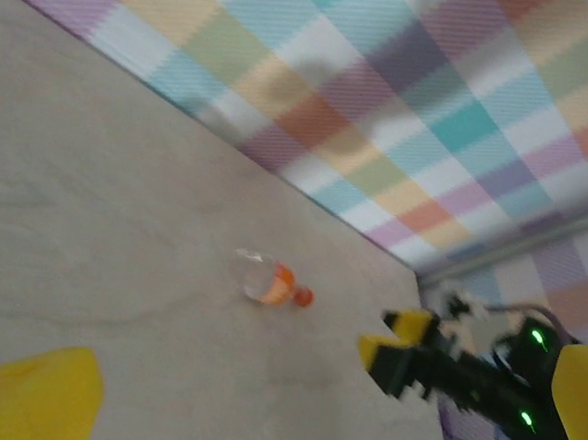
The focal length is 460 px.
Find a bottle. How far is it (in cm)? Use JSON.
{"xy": [266, 278], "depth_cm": 58.1}
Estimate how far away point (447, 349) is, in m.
0.509
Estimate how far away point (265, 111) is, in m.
0.690
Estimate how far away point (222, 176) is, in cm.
68.0
